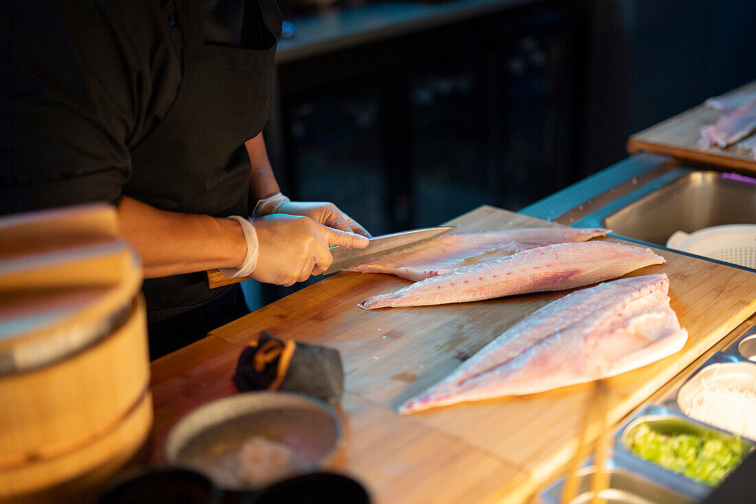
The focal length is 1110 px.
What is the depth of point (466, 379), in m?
1.30
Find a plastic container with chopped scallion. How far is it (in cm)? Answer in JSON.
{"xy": [689, 452], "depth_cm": 127.1}
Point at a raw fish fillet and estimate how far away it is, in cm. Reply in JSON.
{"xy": [522, 273], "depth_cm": 150.9}
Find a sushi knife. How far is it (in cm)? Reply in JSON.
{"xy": [357, 255], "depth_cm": 158.1}
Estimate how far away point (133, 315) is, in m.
1.10
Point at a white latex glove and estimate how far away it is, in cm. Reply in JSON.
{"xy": [310, 212], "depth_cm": 167.5}
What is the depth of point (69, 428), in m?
1.05
